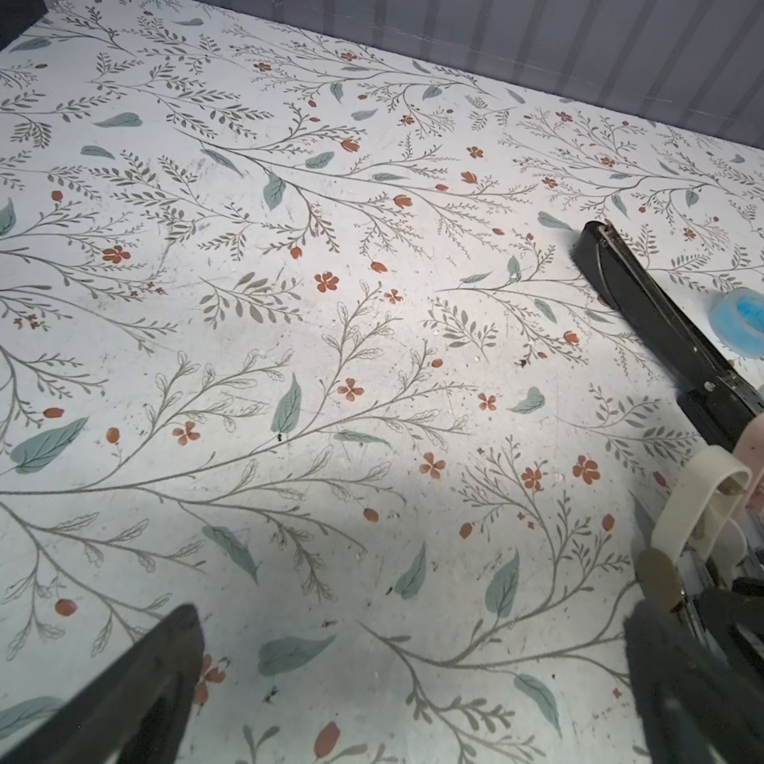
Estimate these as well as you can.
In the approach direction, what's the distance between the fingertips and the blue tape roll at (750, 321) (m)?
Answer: 0.262
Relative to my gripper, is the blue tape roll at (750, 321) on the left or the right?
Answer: right
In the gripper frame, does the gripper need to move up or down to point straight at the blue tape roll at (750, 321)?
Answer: down
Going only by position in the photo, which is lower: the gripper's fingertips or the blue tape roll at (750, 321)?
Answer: the gripper's fingertips
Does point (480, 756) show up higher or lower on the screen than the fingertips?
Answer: lower
